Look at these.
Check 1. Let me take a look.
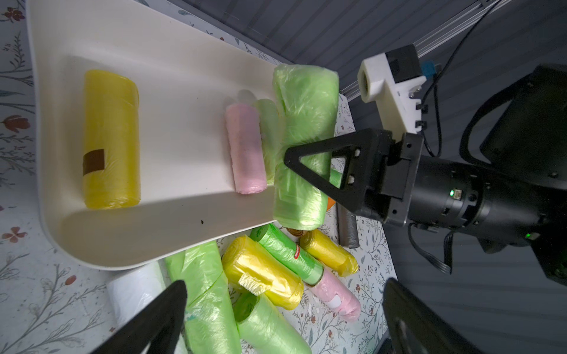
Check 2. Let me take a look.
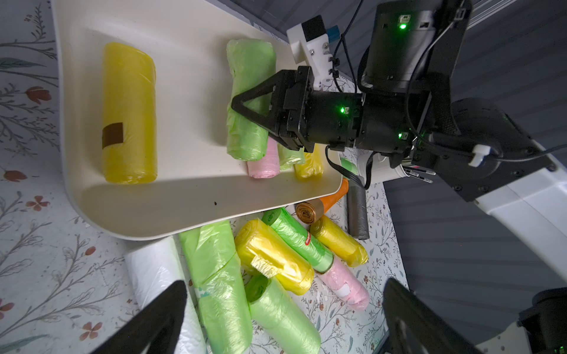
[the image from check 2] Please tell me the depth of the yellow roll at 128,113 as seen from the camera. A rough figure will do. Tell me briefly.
Around 191 millimeters.
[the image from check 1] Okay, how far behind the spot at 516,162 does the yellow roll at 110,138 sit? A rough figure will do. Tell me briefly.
by 62 millimeters
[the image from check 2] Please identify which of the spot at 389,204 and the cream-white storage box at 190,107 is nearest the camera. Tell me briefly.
Closer: the cream-white storage box at 190,107
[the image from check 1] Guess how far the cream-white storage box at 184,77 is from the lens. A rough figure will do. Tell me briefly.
Somewhere near 308 millimeters.
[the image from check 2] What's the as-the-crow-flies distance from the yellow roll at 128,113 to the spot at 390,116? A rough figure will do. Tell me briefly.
249 millimeters or so.
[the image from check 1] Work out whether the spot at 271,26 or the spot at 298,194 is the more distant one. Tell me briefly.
The spot at 271,26 is the farther one.
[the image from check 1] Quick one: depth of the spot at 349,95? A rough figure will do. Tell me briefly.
The spot at 349,95 sits about 785 millimeters away.
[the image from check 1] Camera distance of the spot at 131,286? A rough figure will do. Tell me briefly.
I'd estimate 178 millimeters.
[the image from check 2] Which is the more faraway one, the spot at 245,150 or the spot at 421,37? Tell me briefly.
The spot at 245,150 is deeper.
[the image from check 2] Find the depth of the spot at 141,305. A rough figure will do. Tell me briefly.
Looks like 180 millimeters.
